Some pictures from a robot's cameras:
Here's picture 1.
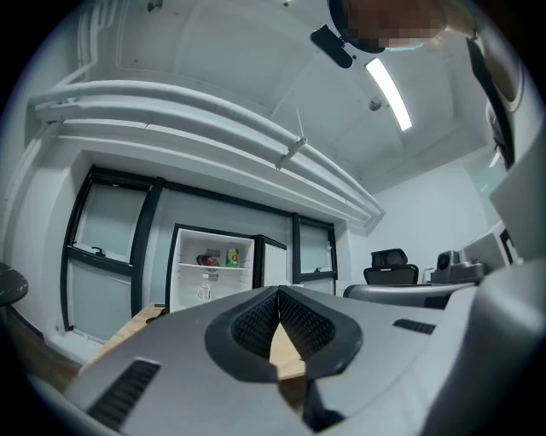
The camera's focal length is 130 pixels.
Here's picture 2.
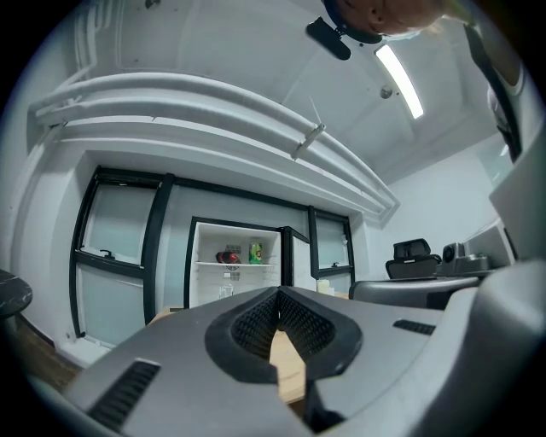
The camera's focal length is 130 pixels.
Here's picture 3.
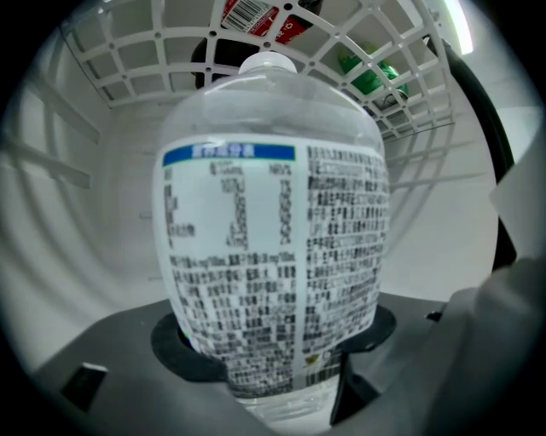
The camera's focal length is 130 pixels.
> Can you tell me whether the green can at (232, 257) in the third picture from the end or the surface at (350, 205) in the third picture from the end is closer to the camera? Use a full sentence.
Depth-wise, of the green can at (232, 257) in the third picture from the end and the surface at (350, 205) in the third picture from the end, the nearer is the green can at (232, 257) in the third picture from the end.
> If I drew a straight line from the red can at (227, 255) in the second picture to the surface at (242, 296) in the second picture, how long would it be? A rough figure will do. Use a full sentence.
The real-world distance between the red can at (227, 255) in the second picture and the surface at (242, 296) in the second picture is approximately 489 millimeters.
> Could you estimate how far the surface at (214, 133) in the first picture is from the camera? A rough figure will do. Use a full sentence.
The scene depth at the surface at (214, 133) in the first picture is 847 millimeters.
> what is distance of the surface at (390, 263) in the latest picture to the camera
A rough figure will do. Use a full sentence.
The surface at (390, 263) in the latest picture sits 166 millimeters from the camera.
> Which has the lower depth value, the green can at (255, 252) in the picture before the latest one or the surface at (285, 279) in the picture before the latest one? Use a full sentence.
Between the surface at (285, 279) in the picture before the latest one and the green can at (255, 252) in the picture before the latest one, the nearer to the camera turns out to be the surface at (285, 279) in the picture before the latest one.
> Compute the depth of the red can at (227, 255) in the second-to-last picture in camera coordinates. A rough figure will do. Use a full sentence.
The red can at (227, 255) in the second-to-last picture has a depth from the camera of 538 millimeters.
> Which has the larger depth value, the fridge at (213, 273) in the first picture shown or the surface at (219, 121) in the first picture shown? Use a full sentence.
Out of the fridge at (213, 273) in the first picture shown and the surface at (219, 121) in the first picture shown, the one further from the camera is the surface at (219, 121) in the first picture shown.
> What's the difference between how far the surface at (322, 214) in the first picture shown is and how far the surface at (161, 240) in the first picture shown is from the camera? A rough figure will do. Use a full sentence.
With the surface at (161, 240) in the first picture shown set to zero depth, the surface at (322, 214) in the first picture shown sits at 981 millimeters.
